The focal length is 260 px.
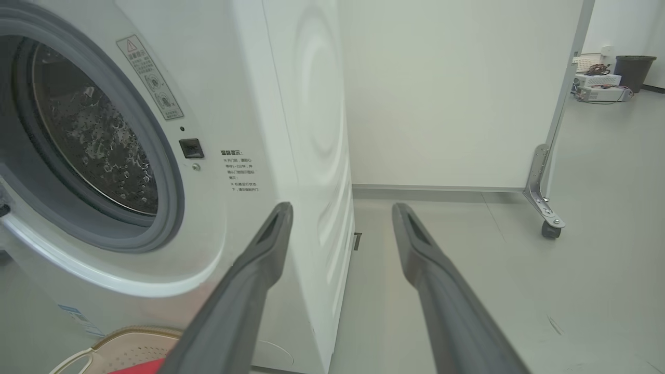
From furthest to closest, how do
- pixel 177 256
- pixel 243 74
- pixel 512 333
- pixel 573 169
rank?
pixel 573 169 > pixel 512 333 > pixel 177 256 > pixel 243 74

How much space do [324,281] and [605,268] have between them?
0.768 metres

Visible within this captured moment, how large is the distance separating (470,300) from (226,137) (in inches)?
9.50

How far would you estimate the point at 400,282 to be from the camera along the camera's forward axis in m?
0.691

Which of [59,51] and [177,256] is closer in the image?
[59,51]

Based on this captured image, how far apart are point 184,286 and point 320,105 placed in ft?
1.209

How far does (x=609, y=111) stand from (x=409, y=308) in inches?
97.52

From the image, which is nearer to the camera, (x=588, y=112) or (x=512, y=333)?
(x=512, y=333)

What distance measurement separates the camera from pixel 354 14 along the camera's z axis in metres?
0.708

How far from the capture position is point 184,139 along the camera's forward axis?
0.899 feet

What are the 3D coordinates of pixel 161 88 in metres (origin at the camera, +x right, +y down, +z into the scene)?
(-0.166, -0.116, 0.248)

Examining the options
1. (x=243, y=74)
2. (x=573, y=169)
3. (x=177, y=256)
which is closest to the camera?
(x=243, y=74)

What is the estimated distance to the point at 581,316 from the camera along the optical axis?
1.781 ft

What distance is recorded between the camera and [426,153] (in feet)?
2.839

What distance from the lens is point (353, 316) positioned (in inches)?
24.43

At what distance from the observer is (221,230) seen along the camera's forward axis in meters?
0.320

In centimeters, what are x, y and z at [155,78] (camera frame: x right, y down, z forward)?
(-17.0, -12.4, 24.4)

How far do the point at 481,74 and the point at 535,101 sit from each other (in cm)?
18.5

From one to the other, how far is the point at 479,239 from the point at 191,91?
852mm

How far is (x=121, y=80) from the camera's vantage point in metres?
0.253

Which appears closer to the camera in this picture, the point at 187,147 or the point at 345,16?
the point at 187,147

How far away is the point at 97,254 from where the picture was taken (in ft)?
1.400

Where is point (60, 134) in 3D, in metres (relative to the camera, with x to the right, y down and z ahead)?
(-0.490, -0.129, 0.442)
